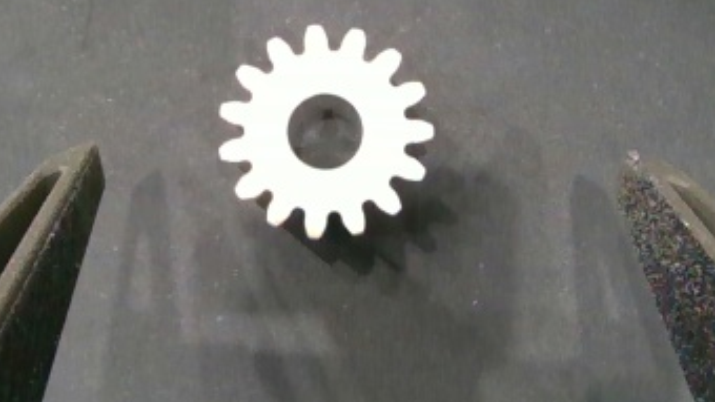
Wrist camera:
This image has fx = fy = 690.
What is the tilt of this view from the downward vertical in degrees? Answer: ~3 degrees
